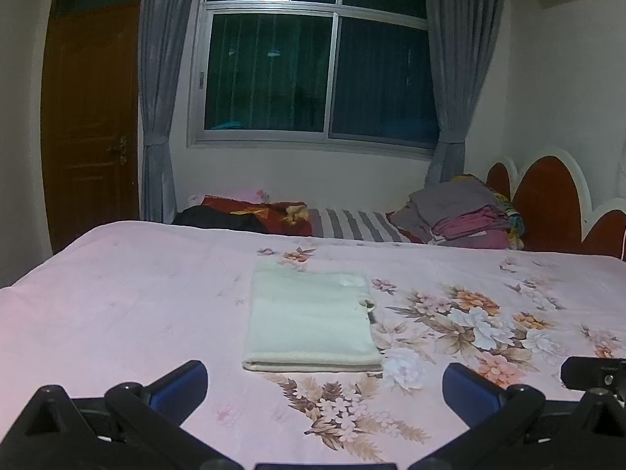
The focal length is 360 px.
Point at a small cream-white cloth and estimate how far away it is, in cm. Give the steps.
Position in the image: (309, 322)
Edges: (250, 314), (370, 328)
Size in the image = sqrt((370 - 250)^2 + (328 - 314)^2) = 121 px
Real size ≈ 17.3 cm
Distance from the camera = focal length * real size / size in the image = 360 * 17.3 / 121 = 51.5 cm
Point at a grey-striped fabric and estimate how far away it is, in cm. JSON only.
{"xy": [328, 224], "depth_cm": 201.4}
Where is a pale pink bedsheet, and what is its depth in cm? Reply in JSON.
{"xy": [134, 300], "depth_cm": 54.3}
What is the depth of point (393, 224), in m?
2.138
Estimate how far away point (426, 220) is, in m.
1.896
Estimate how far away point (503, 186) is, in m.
2.067
